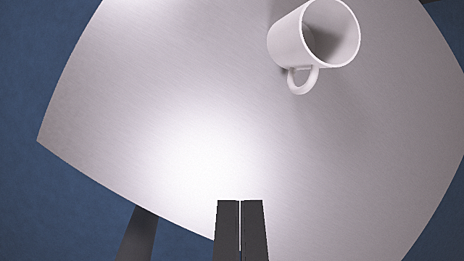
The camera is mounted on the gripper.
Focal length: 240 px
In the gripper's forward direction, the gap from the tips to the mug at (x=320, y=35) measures 27 cm.
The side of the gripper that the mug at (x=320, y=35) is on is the right.
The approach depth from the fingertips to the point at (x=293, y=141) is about 24 cm.
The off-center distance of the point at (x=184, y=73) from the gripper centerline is 7 cm left.
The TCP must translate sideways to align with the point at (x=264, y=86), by 4 cm right.
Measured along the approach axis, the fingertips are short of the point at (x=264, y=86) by 26 cm.
